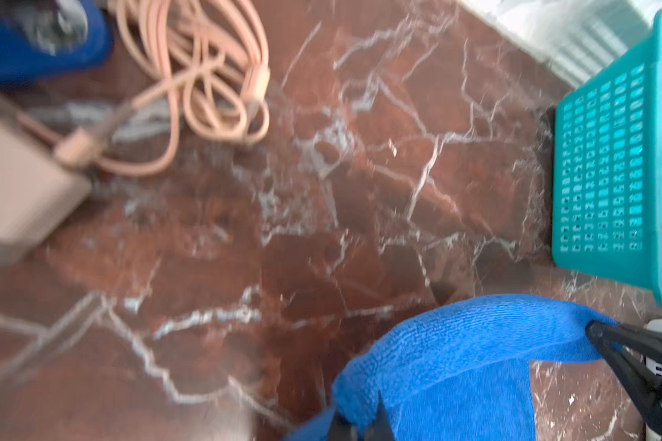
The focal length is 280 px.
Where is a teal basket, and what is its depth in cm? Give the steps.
Position in the image: (650, 157)
Edge pixels: (649, 36), (649, 288)
Size in the image = 288 − 36 = 252 px
Physical size ≈ 21.6 cm
Depth = focal length × physical size ÷ size in the image = 280 × 21.6 ÷ 252 = 24.0 cm
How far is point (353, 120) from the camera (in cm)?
21.4
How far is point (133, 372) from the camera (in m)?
0.147
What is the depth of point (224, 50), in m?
0.156
